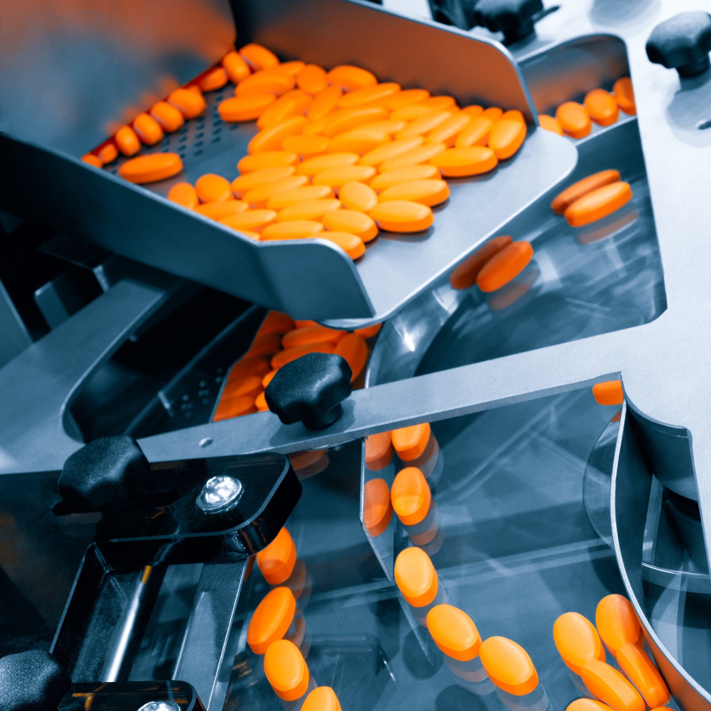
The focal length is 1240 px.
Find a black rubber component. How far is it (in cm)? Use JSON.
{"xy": [102, 473], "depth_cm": 39.0}
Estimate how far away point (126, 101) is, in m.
0.566
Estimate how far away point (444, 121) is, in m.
0.516
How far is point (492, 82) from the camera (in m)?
0.514
